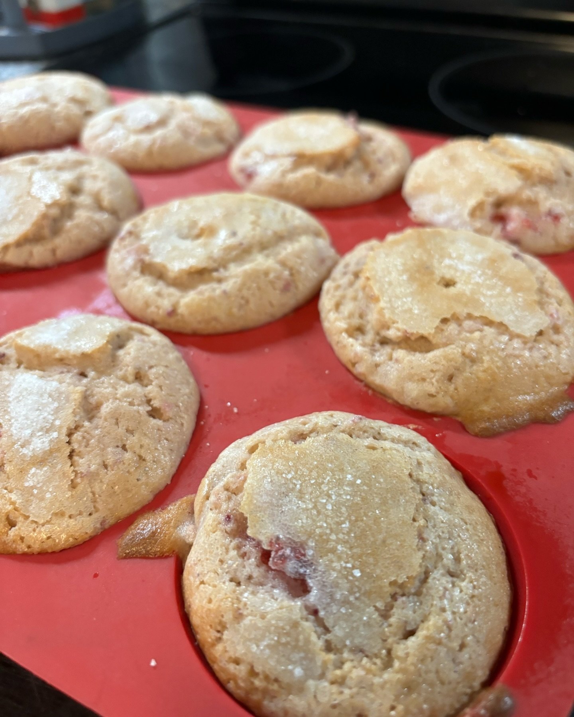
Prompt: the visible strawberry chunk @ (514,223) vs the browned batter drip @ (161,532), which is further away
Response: Of the visible strawberry chunk @ (514,223) and the browned batter drip @ (161,532), the one with the larger depth is the visible strawberry chunk.

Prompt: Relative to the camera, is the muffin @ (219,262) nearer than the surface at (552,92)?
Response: yes

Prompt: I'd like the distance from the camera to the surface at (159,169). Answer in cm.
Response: The surface at (159,169) is at a depth of 30.3 cm.

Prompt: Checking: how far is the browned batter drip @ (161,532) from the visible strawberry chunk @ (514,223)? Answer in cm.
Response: The browned batter drip @ (161,532) and the visible strawberry chunk @ (514,223) sit about 14.6 cm from each other.

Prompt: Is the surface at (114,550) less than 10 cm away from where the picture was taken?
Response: no

